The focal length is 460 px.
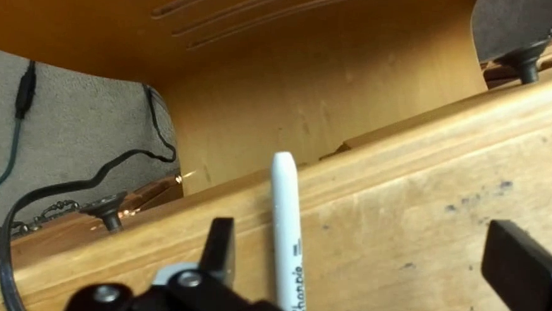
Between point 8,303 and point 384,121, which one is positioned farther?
point 384,121

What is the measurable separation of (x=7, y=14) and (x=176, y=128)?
282 millimetres

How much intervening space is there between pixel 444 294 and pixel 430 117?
8.5 centimetres

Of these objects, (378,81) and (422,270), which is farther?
(378,81)

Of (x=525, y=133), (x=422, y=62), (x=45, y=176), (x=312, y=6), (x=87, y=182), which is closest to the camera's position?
(x=525, y=133)

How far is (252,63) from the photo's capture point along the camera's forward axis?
0.512m

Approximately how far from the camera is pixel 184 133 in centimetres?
55.7

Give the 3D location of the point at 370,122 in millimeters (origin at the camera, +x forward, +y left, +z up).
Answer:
(542, -110, 38)

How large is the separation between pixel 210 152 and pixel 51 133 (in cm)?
56.7

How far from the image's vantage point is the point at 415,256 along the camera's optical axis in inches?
7.62

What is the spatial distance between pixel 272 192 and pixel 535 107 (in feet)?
0.366

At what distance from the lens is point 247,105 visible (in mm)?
546

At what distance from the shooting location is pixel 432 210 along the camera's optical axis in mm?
191

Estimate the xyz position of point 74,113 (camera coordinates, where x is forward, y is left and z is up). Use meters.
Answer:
(0.965, 0.418, 0.086)

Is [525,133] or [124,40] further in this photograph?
[124,40]

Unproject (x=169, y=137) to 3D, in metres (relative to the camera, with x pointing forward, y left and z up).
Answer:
(0.959, 0.219, 0.037)

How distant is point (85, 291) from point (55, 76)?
967 mm

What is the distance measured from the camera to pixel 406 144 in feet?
0.640

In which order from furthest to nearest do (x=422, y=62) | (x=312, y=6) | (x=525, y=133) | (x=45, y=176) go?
(x=45, y=176), (x=422, y=62), (x=312, y=6), (x=525, y=133)

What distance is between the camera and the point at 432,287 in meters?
0.195

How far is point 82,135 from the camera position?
3.176ft

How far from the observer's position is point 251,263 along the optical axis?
0.196 m

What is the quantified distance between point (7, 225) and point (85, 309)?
0.172m
